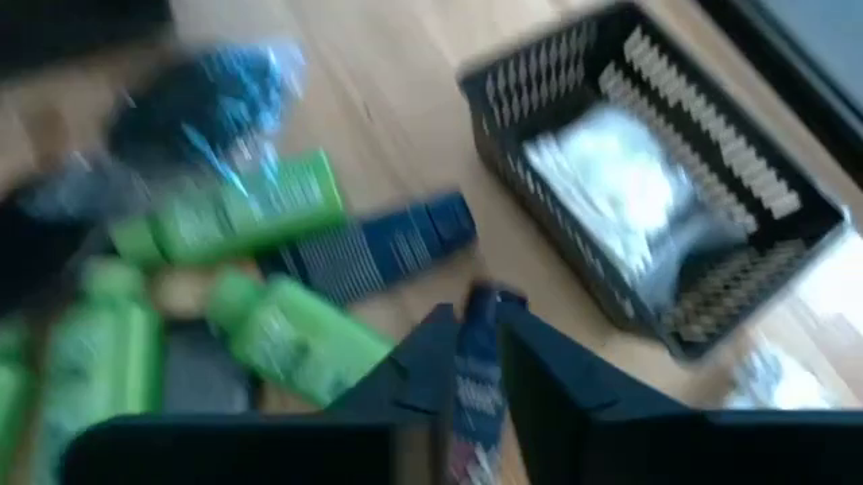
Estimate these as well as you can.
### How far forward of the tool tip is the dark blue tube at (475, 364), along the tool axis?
around 0.056 meters

